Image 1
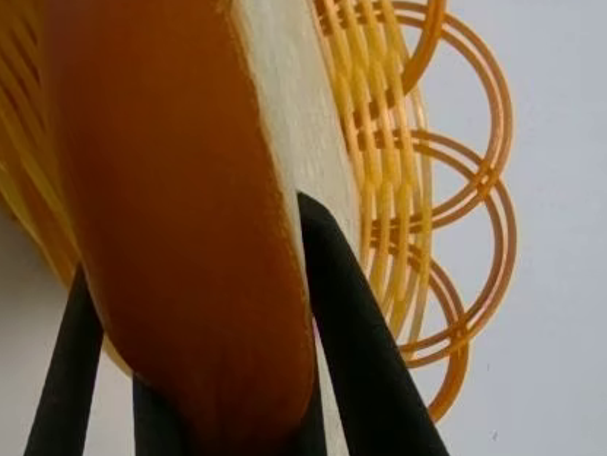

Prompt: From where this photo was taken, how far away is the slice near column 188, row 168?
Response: 80 mm.

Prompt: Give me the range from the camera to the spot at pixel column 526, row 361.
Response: 352 mm.

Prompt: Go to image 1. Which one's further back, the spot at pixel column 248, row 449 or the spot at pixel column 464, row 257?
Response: The spot at pixel column 464, row 257.

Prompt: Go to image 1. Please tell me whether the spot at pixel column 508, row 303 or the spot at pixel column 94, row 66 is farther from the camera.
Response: The spot at pixel column 508, row 303.

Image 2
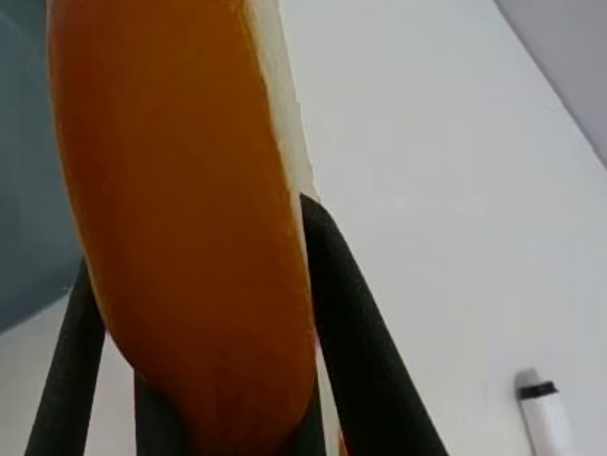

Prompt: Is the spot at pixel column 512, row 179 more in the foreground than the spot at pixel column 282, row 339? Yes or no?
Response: No.

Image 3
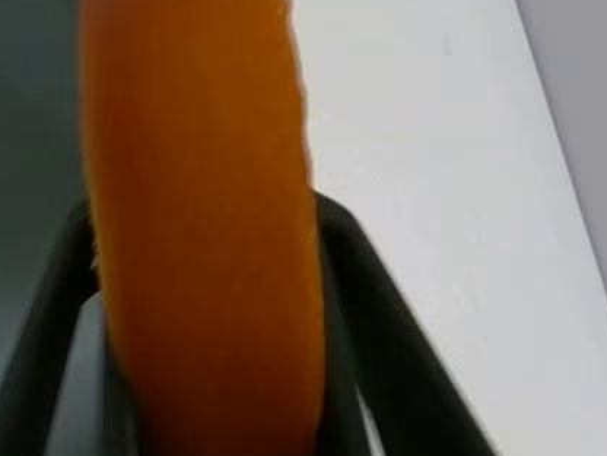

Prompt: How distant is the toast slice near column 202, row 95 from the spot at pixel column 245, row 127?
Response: 4 mm.

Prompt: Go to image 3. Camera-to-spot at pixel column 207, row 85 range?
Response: 76 mm.

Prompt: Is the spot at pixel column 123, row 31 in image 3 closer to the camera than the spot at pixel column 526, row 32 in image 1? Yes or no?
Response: Yes.

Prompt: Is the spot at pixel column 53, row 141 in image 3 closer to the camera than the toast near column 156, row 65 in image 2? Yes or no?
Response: No.

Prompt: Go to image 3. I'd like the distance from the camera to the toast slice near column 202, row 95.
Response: 76 mm.

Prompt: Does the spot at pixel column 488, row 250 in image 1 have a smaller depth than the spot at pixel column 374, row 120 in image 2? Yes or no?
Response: Yes.

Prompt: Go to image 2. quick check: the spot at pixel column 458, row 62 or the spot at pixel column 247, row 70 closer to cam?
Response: The spot at pixel column 247, row 70.

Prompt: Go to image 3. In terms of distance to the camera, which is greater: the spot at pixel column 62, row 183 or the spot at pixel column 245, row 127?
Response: The spot at pixel column 62, row 183.

